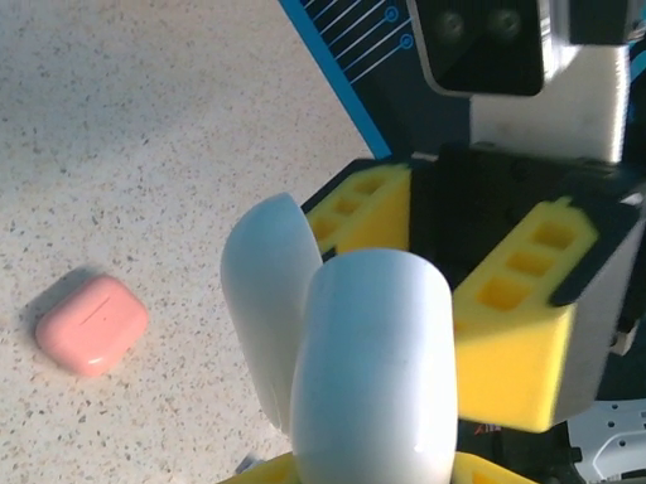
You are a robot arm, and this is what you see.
The pink case: how wide? Measure in metres.
My estimate is 0.057 metres.
the depth at the pink case? Measure in metres.
Roughly 0.277 metres.
